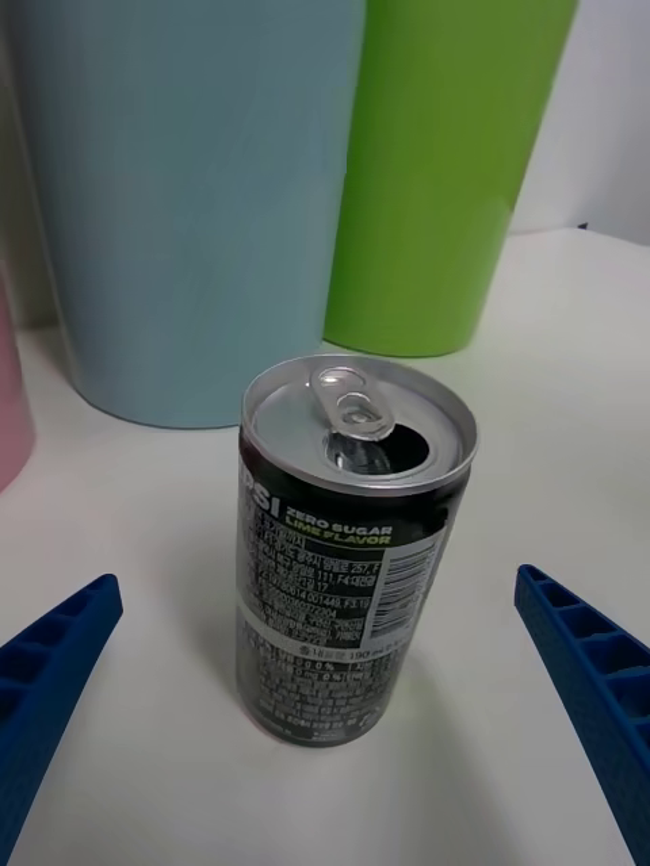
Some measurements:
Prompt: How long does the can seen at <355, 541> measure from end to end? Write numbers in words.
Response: one hundred eleven millimetres

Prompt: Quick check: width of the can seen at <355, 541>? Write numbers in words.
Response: forty-eight millimetres

